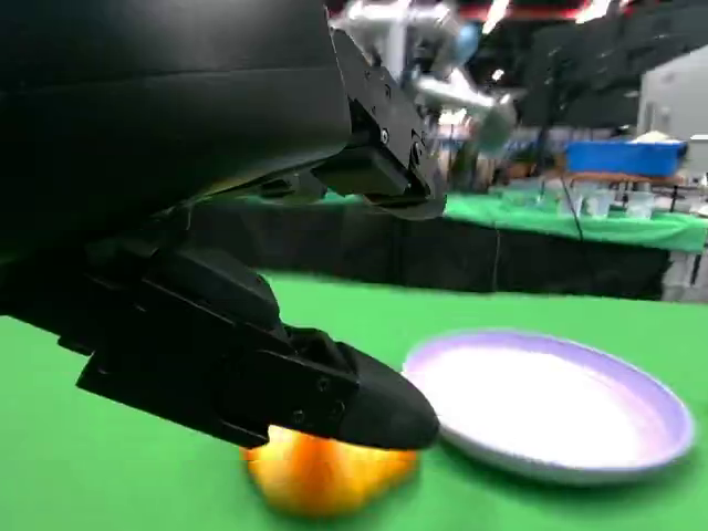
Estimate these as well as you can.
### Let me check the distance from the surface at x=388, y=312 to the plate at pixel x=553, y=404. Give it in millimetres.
around 254 millimetres

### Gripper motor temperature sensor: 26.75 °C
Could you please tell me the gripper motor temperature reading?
26.75 °C

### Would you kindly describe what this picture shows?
A black robotic gripper is over a green surface near a blurry orange and yellow object and a white plate with a lilac rim, with a cluttered indoor workspace in the background.

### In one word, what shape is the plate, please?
Round

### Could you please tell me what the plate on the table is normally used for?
Serving or holding food

